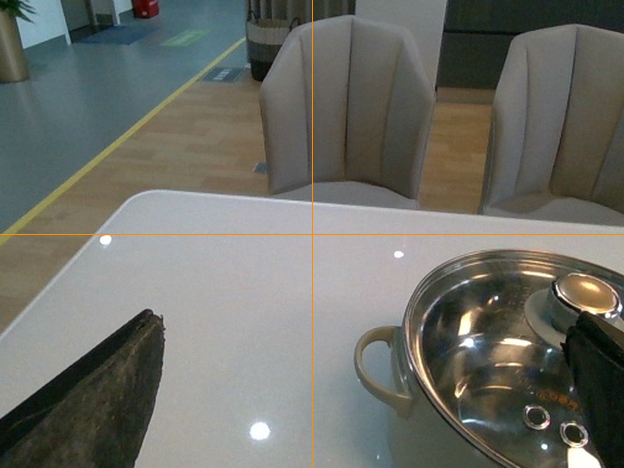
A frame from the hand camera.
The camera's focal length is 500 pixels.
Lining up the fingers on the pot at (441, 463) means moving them 7.7 cm right and 24.1 cm down.
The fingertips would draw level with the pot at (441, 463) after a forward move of 13.1 cm.
